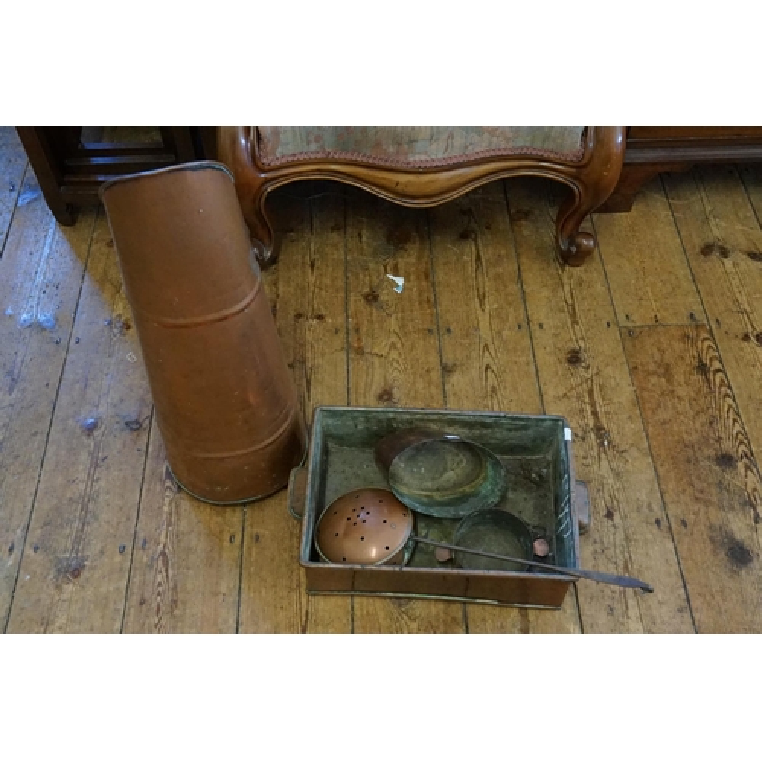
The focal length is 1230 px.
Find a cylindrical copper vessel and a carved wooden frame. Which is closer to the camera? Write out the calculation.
Cylindrical copper vessel: at (204, 332), depth: about 191.0 cm
Carved wooden frame: at (432, 182), depth: about 233.5 cm
Compare the depths: 191.0 < 233.5
Closer to the camera: cylindrical copper vessel
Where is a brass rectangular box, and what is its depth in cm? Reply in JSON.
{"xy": [422, 572], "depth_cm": 196.5}
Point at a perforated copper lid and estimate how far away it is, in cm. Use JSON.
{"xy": [363, 528], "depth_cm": 202.4}
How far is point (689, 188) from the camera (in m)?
2.710
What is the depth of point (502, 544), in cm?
207.2
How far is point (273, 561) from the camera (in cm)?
210.6
